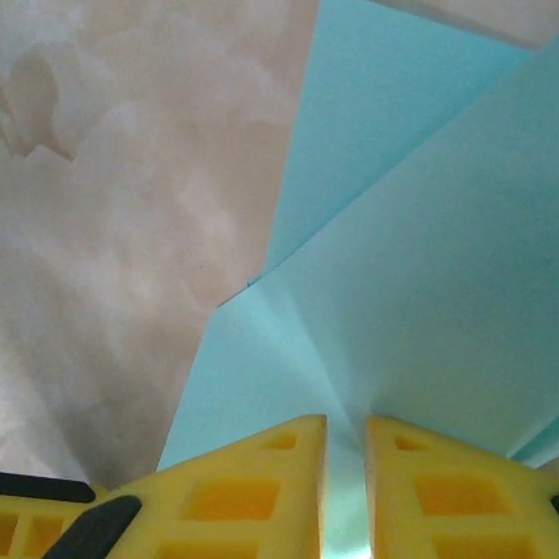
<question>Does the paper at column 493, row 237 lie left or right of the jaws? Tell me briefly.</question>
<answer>The lateral correction needed for the paper at column 493, row 237 is to the right.</answer>
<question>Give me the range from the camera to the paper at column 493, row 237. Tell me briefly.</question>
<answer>In camera coordinates, the paper at column 493, row 237 has a depth of 71 mm.</answer>
